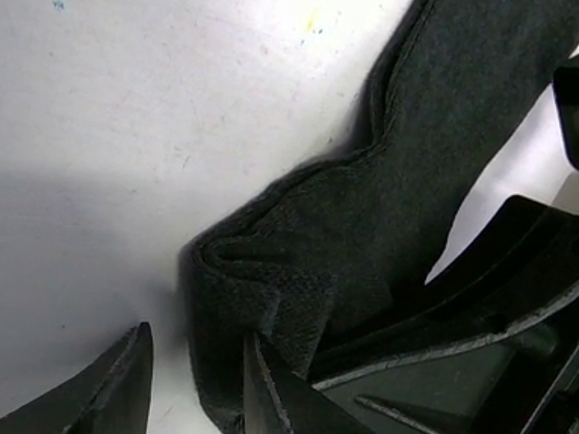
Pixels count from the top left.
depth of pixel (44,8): 0.099 meters.
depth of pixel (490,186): 0.259 meters.
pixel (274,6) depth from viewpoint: 0.136 meters.
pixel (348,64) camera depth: 0.163 meters.
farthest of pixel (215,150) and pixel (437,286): Pixel (437,286).
